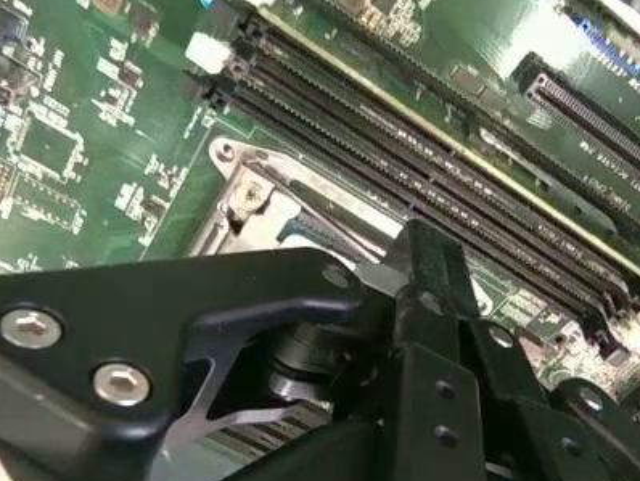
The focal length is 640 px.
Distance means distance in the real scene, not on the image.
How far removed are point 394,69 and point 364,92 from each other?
0.40 inches

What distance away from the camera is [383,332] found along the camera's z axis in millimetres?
114

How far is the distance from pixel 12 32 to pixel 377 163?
0.107 meters

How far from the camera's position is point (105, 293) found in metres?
0.085

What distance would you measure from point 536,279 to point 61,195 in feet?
0.507

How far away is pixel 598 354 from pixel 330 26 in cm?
14.3

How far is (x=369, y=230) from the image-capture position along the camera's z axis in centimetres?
20.0

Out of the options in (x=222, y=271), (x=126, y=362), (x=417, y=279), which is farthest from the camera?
(x=417, y=279)

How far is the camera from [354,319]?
11.2 centimetres

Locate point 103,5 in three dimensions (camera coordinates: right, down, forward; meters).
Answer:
(-0.057, -0.062, 0.179)

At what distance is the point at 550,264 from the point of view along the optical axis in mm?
196

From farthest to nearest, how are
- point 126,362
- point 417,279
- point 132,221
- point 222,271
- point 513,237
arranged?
point 132,221, point 513,237, point 417,279, point 222,271, point 126,362

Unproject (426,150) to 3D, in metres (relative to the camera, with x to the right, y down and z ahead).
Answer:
(0.032, -0.026, 0.187)

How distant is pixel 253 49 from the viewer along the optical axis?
6.86 inches

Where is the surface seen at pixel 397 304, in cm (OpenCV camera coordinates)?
(1.5, 1.2, 11.8)

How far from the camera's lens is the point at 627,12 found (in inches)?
3.85

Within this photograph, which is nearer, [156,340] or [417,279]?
[156,340]

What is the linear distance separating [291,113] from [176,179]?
44mm

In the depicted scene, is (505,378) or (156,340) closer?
(156,340)

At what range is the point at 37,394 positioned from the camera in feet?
0.220

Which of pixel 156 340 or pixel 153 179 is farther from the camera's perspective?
pixel 153 179

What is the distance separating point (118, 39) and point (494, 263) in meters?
0.128

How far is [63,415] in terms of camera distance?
0.067 meters
